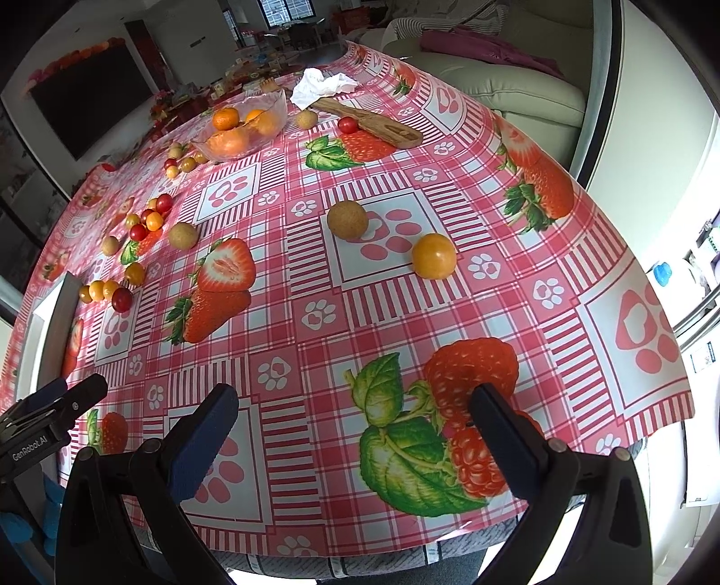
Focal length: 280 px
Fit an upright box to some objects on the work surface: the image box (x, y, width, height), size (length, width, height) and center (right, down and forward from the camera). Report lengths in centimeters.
yellow tomato: [412, 234, 45, 45], [2.2, 1.8, 1.9], [3.9, -1.7, 14.2] cm

